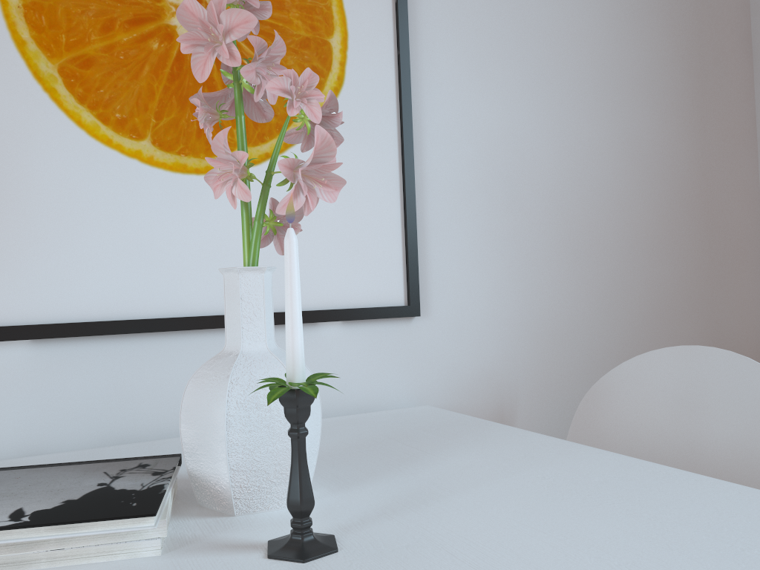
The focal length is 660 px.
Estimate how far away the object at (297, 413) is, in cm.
55.0
